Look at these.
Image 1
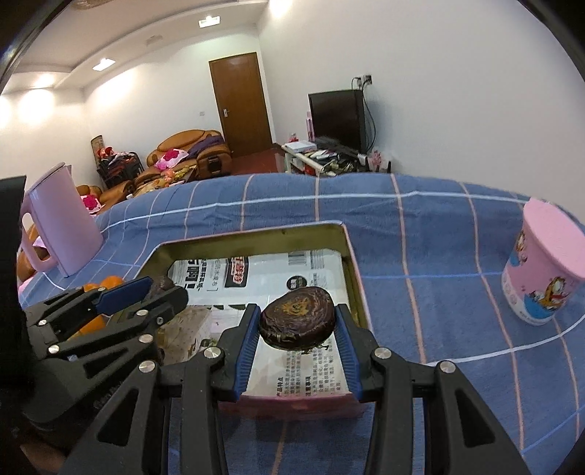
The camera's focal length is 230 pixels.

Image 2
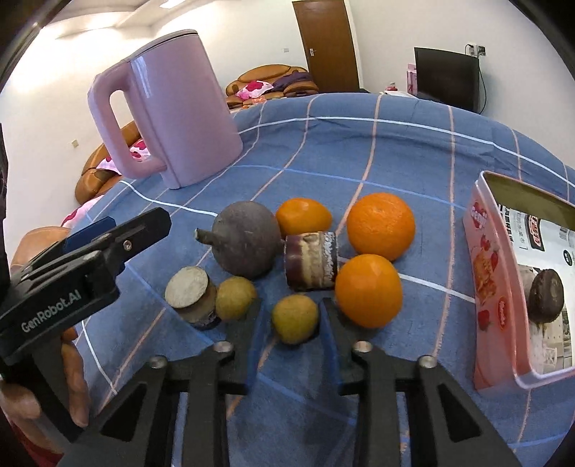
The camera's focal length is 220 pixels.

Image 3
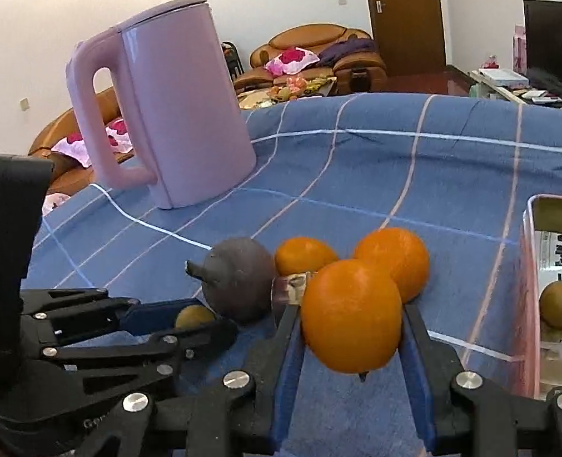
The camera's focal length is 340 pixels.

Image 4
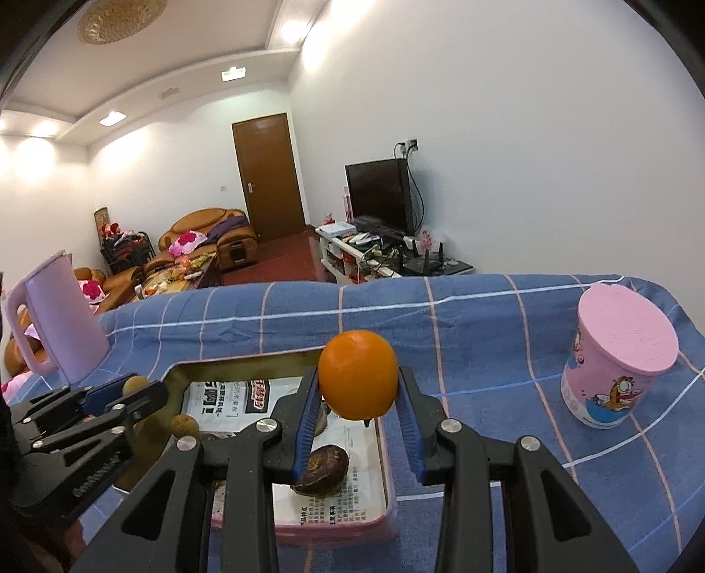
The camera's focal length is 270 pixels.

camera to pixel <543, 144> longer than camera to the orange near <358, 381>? yes
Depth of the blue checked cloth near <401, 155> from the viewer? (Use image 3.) 28.8 centimeters
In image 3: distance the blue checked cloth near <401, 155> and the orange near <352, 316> 22.7 centimeters
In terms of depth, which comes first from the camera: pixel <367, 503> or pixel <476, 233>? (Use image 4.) pixel <367, 503>
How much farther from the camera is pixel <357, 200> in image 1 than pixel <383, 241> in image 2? 10.5 centimeters
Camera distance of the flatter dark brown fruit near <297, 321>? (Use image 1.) 10.4 centimeters
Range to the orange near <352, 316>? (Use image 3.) 10.0 centimeters
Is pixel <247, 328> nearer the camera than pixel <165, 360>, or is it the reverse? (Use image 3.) pixel <165, 360>
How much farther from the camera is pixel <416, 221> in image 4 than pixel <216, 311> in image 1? 138.8 centimeters
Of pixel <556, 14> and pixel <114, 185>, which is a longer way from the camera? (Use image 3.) pixel <556, 14>
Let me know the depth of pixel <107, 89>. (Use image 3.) 247.9 centimeters
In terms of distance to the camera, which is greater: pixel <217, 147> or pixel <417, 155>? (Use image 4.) pixel <217, 147>
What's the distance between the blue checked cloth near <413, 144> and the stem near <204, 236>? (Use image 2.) 22.1 centimeters
